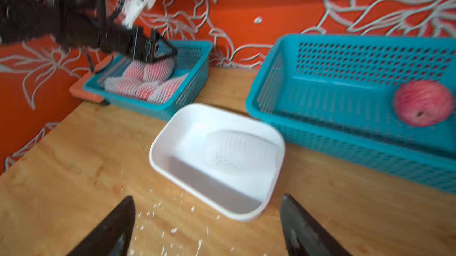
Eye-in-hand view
Question: How far is it, along the gripper's heading, from the fingertips to the white tray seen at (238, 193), in millimeters? Return JSON.
Answer: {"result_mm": 167}

Question: What is the lateral distance, with direction, from the gripper tips to the white tray, in millimeters? Return JSON. Use signs: + is right.
Answer: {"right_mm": 54}

